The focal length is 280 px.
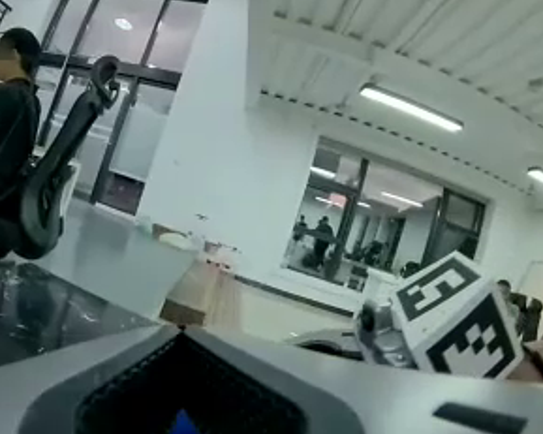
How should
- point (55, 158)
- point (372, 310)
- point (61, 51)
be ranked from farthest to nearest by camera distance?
point (61, 51)
point (55, 158)
point (372, 310)

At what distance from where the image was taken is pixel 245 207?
4477mm

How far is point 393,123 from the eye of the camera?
428.6cm

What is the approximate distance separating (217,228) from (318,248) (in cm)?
167.2

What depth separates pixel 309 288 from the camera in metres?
3.825

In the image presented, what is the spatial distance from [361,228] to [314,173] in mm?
1107

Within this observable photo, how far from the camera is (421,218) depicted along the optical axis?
4.087m

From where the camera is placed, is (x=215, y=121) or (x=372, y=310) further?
(x=215, y=121)

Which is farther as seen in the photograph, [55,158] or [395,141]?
[395,141]

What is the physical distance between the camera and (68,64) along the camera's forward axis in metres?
4.033

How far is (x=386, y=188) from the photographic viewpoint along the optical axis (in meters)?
4.358

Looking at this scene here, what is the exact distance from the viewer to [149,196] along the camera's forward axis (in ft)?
13.729

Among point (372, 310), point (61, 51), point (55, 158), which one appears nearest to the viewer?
point (372, 310)

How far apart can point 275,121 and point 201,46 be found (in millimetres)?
1764

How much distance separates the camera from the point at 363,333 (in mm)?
232

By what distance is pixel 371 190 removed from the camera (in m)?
4.467

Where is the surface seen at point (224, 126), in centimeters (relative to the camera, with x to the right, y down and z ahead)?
(-69.6, -143.0, 434.2)

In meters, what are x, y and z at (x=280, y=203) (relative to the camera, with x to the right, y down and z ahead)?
(0.151, -0.204, 4.558)

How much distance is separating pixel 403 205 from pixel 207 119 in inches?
126.05

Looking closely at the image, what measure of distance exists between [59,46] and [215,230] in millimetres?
4810

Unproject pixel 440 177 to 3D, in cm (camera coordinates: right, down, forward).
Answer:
(239.7, -50.6, 398.9)

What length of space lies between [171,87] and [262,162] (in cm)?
205.2

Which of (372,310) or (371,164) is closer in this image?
(372,310)
